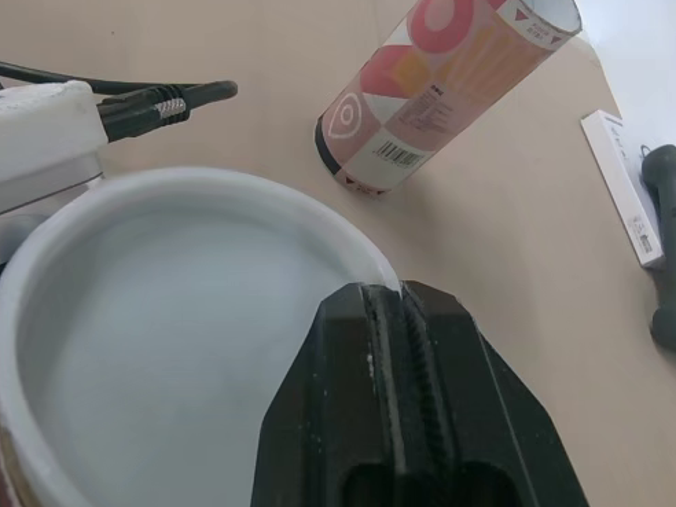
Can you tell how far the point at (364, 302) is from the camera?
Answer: 8.6 cm
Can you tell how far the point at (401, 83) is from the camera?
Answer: 28.2 cm
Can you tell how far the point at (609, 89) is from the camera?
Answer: 68.7 cm
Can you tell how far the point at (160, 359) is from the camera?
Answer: 10.0 cm
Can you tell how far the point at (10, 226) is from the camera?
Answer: 11.0 cm
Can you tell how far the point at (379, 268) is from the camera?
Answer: 10.7 cm
